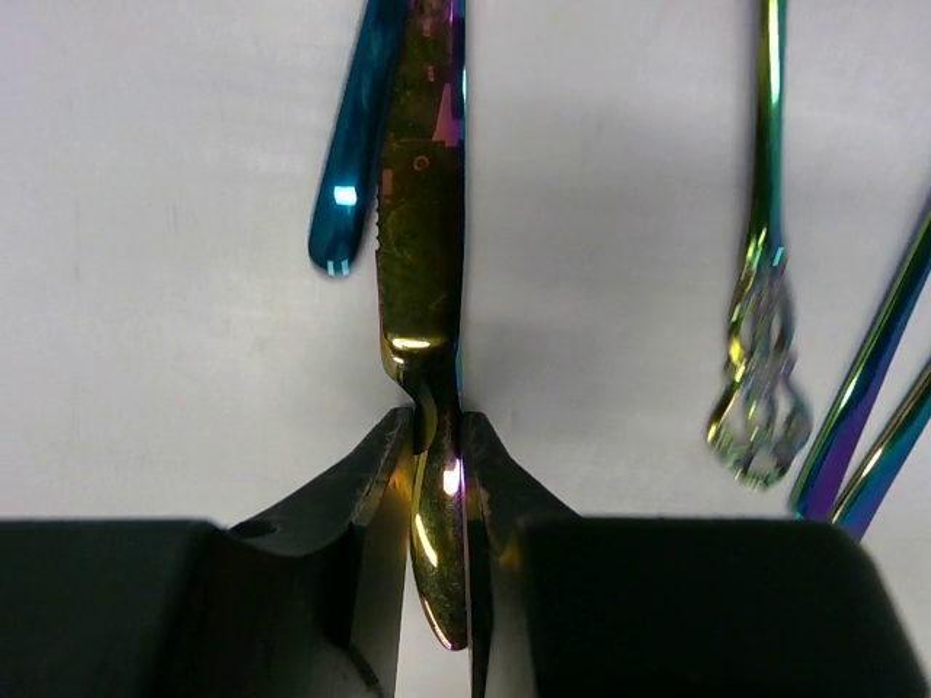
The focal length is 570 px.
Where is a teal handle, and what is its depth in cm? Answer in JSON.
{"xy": [357, 147], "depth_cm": 11.7}
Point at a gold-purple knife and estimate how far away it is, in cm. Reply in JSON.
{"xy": [422, 217], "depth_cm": 12.0}
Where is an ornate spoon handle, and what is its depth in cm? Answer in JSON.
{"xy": [765, 378], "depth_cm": 13.9}
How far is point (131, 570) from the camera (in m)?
0.032
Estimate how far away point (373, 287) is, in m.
0.133
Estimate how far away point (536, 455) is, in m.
0.154
